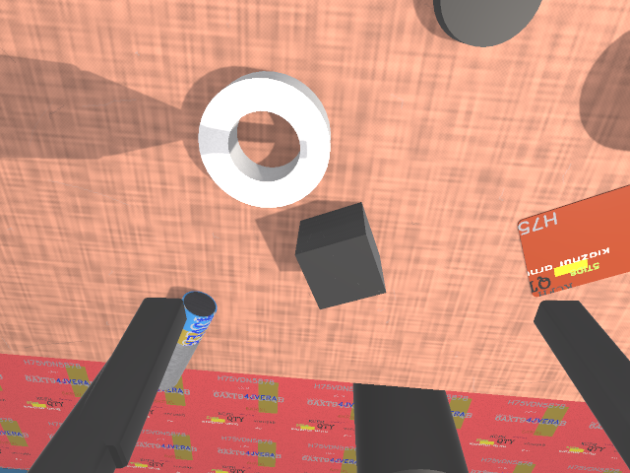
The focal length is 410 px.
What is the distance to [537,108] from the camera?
0.186 metres

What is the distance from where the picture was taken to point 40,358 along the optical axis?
5.285 feet

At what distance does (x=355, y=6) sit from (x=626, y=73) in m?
0.120

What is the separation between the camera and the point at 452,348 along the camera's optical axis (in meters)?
0.260

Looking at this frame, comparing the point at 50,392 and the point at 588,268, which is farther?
the point at 50,392

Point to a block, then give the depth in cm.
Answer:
[340, 256], 18.9 cm

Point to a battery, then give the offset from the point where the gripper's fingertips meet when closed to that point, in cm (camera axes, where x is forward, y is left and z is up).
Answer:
(190, 336), offset (14.0, 8.3, -4.0)

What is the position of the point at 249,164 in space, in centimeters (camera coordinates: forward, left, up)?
(19.9, 3.2, 3.5)

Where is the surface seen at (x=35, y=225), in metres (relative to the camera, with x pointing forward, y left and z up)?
(0.228, 0.155, 0.006)

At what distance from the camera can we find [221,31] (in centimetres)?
17.5

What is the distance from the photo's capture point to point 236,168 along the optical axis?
0.186 meters

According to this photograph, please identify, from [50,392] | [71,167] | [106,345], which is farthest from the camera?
[50,392]

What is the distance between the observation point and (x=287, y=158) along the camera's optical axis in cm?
20.2

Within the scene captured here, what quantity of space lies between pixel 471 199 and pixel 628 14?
3.77 inches

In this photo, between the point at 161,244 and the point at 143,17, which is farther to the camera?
the point at 161,244

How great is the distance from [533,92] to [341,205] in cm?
10.1

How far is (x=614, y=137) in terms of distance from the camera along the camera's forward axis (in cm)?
19.0

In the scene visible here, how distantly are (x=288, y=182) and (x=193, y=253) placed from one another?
0.080 m

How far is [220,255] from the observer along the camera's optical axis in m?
0.232

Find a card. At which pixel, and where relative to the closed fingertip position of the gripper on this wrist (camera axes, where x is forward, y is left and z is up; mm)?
(577,242), offset (122, -129, 14)
